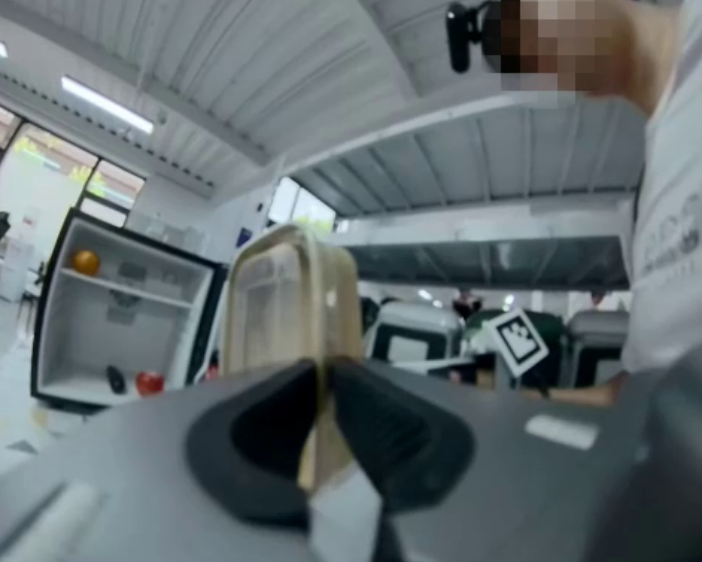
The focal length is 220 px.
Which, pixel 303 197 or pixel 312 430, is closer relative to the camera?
pixel 312 430

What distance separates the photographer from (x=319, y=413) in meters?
0.110

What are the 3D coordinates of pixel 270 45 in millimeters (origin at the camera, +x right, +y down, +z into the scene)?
(-539, -1700, 1038)

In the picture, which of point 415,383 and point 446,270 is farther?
point 446,270

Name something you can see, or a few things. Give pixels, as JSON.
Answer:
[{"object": "container", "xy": [283, 313]}]

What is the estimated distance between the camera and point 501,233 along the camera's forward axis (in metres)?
0.460

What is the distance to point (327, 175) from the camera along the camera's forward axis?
107.7 cm

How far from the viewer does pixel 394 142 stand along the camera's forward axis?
77.4 cm

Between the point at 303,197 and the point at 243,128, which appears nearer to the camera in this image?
the point at 243,128

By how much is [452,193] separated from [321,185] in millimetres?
698

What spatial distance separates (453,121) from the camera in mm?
590

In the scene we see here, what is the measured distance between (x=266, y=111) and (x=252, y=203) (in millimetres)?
2720

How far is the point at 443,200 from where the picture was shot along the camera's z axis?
1091 mm

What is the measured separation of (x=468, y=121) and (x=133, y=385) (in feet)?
4.222

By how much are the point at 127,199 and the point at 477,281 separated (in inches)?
172.42

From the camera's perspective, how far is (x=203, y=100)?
5.033ft

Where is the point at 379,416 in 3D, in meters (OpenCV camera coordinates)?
(0.011, 0.051, 0.081)

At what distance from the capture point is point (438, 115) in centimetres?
60.8
